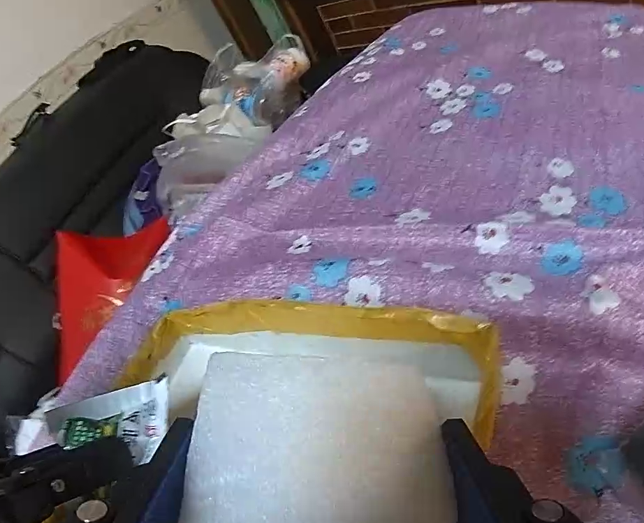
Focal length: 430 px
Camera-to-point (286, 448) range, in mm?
101
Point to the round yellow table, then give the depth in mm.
not in the image
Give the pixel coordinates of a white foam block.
(310, 483)
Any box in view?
yes
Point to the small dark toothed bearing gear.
not found
